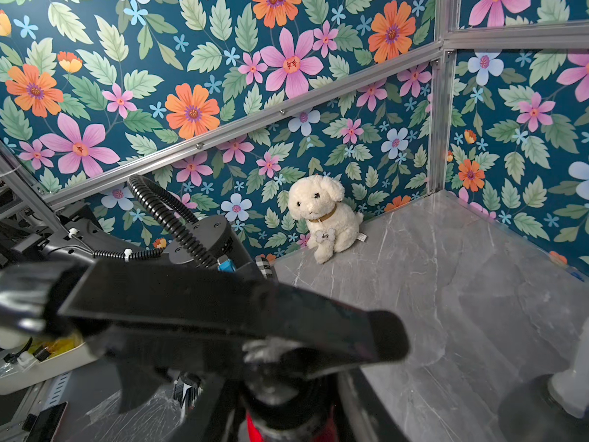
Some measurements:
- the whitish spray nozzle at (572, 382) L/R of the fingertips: right
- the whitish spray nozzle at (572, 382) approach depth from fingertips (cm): 9.6
